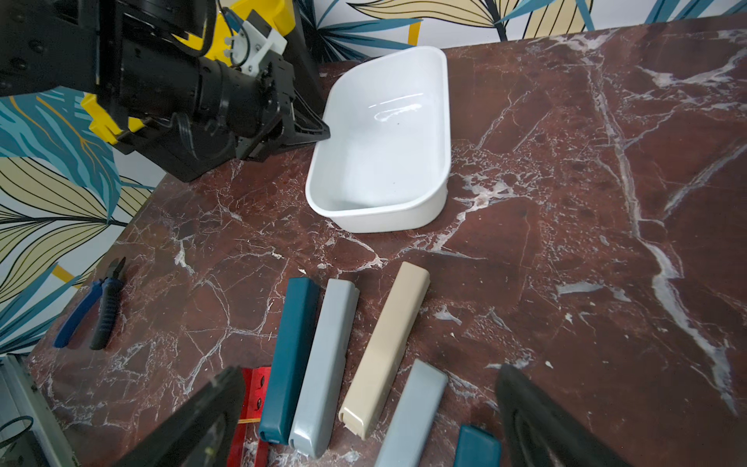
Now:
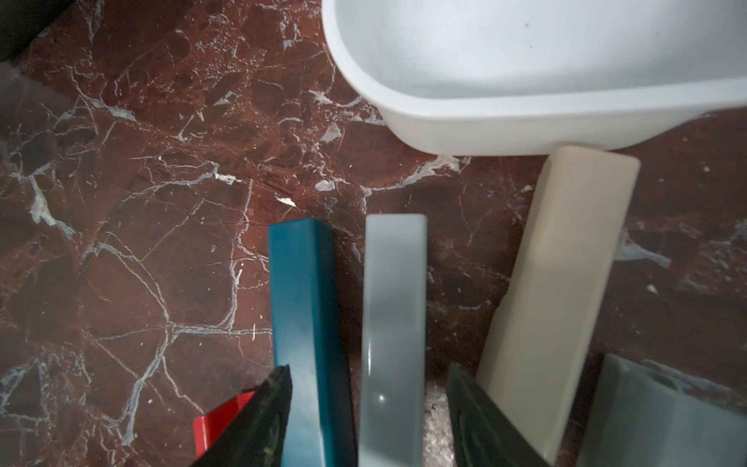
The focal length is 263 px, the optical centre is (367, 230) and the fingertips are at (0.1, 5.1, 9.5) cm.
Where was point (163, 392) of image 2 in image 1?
[214, 365]
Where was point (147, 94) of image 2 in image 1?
[251, 209]
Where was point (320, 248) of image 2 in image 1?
[308, 293]
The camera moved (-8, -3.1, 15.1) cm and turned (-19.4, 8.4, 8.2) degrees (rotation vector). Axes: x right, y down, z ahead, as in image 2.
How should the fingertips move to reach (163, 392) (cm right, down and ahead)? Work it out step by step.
Match in image 1: (214, 365)
Lens distortion: small
Corrected for the turn = (214, 365) rotated by (19.4, -8.4, -8.2) degrees = (195, 295)
Shift in y = 295 - 392 = -97 px
Pixels from centre = 295 - 230 = 65 px
Depth = (focal length × move down - pixels from centre × move ahead) / shift = (263 × (-3.1) - 65 × 15.1) / (-97) = (-815.3 - 981.5) / (-97) = -1796.8 / (-97) = 18.5 cm
Right of the camera ≈ -14.4 cm
Down from the camera ≈ 10.6 cm
Offset = (right, down, depth) - fingertips = (-14.4, 10.6, 18.5) - (0.1, 5.1, 9.5) = (-14.5, 5.5, 9.0) cm
Is that point where the fingertips would close? no
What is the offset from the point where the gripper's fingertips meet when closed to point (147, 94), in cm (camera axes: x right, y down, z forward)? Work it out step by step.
Match in image 1: (251, 209)
Lens distortion: small, but non-square pixels can throw off triangulation
Depth ≈ 21.6 cm
Right of the camera ≈ -18.1 cm
Down from the camera ≈ -10.5 cm
Offset = (right, down, depth) - fingertips = (-18.1, -10.5, 21.6) - (0.1, 5.1, 9.5) = (-18.2, -15.6, 12.1) cm
Is that point where the fingertips would close? no
